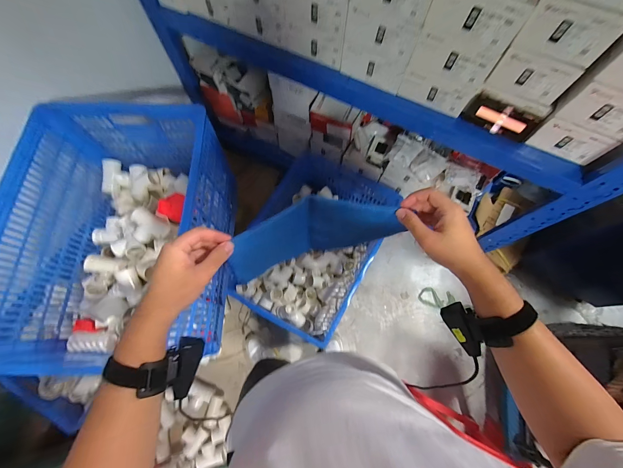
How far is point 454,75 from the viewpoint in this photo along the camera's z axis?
2.138 ft

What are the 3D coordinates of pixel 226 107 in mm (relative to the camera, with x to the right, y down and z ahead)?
(-375, -556, 1228)

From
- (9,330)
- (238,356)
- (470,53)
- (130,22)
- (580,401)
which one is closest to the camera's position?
(580,401)

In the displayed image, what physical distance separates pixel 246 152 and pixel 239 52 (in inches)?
21.22

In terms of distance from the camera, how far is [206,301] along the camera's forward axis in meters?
0.830

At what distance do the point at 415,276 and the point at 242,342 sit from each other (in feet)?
2.964

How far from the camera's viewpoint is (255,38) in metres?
0.831

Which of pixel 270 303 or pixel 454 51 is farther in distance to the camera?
pixel 270 303

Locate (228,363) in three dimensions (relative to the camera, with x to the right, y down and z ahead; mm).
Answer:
(-385, 599, 1293)

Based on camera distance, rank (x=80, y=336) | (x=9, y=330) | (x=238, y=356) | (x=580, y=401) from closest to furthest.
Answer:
(x=580, y=401) < (x=9, y=330) < (x=80, y=336) < (x=238, y=356)

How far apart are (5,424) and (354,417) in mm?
1359

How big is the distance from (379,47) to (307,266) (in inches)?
33.05

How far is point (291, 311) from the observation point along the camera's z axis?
1.127 meters

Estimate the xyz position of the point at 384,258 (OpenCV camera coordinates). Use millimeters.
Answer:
(363, 123, 1389)

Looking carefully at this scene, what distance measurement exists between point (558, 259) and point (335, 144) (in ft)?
3.737

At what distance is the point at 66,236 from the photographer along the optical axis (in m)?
0.853

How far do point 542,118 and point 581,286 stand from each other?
1006mm

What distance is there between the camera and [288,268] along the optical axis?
1248 mm

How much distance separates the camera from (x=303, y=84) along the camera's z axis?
93.7cm

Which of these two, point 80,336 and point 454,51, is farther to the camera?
point 80,336

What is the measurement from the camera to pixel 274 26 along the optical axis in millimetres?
761

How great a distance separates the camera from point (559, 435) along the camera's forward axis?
0.296 meters

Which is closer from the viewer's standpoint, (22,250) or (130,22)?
(22,250)
